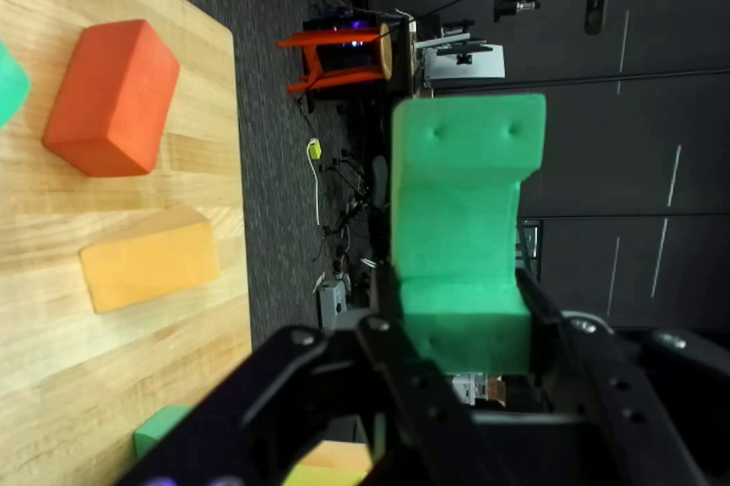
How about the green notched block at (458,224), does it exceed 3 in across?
no
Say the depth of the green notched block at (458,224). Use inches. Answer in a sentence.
Relative to the camera, the green notched block at (458,224) sits at a depth of 6.0 in.
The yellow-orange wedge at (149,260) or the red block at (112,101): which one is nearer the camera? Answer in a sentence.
Checking the yellow-orange wedge at (149,260) against the red block at (112,101), the one with less depth is the red block.
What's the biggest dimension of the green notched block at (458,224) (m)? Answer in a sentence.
Measured along its longest side, the green notched block at (458,224) is about 0.079 m.
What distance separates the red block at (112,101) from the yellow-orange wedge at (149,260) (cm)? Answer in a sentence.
The real-world distance between the red block at (112,101) and the yellow-orange wedge at (149,260) is approximately 8.7 cm.
